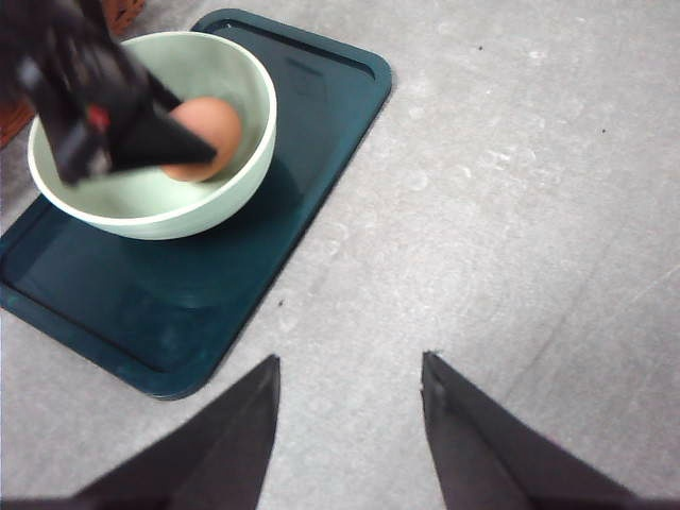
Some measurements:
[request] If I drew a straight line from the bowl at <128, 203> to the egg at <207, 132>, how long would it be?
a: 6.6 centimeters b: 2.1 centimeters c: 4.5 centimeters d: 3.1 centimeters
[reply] a
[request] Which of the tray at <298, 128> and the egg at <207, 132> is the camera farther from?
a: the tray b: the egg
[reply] a
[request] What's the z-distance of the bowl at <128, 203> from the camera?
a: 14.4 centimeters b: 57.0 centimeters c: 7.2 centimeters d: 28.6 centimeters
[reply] d
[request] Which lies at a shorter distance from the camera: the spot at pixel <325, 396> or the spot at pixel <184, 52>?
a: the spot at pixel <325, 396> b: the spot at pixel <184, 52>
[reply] a
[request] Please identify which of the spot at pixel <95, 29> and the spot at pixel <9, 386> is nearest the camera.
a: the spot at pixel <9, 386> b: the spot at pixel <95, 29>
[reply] b
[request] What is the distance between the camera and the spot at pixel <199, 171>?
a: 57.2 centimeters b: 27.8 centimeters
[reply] b
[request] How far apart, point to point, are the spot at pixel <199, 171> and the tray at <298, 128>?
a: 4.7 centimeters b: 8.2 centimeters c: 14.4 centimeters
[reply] b
